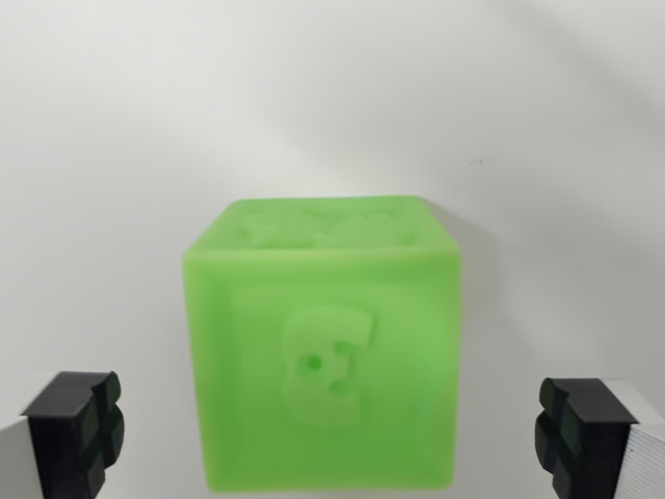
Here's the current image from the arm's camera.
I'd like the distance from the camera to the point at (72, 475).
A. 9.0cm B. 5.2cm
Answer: A. 9.0cm
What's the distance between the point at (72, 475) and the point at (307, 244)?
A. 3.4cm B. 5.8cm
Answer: B. 5.8cm
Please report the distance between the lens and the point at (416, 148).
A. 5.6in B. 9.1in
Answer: A. 5.6in
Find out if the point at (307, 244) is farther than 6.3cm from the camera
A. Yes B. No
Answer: A. Yes
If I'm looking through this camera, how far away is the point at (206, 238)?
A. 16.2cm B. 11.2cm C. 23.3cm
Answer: B. 11.2cm
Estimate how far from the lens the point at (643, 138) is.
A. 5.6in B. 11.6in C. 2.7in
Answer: A. 5.6in
